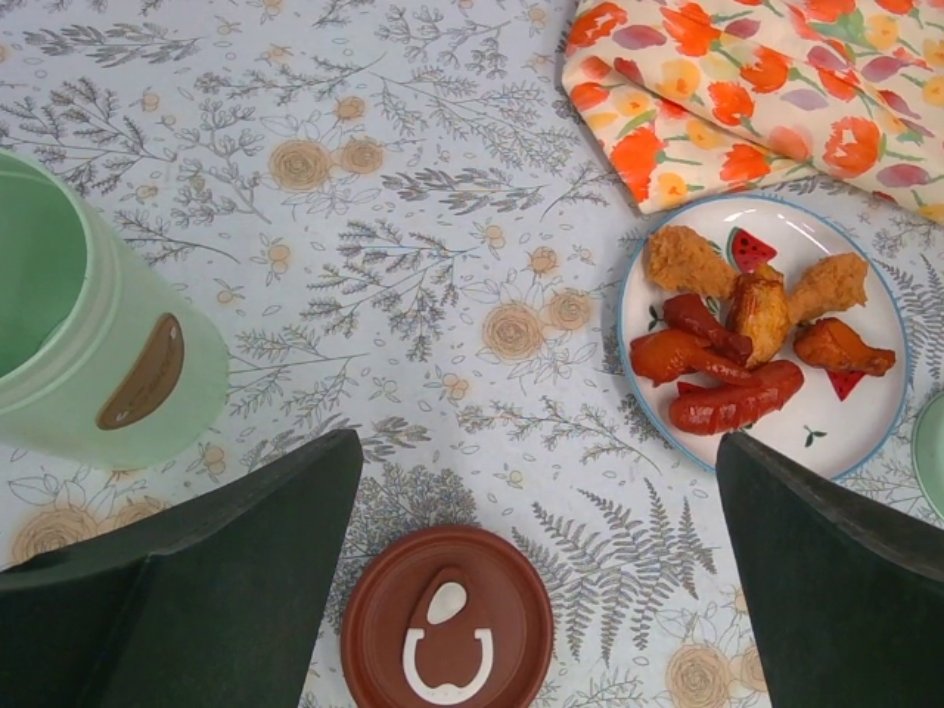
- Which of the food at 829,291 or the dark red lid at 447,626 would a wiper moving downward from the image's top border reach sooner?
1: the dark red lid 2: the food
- 2
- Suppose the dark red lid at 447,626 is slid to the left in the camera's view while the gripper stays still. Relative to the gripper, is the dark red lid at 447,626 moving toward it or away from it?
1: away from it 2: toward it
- 1
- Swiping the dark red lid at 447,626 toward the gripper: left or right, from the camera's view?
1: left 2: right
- 2
